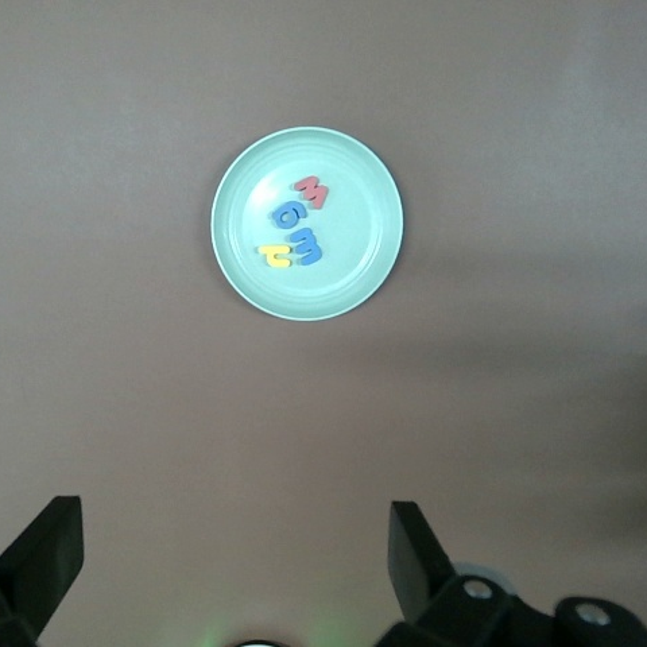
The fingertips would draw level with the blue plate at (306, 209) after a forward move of 0.411m.
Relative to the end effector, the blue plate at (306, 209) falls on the right.
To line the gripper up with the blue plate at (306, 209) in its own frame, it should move 0.049m to the right and 0.155m up.
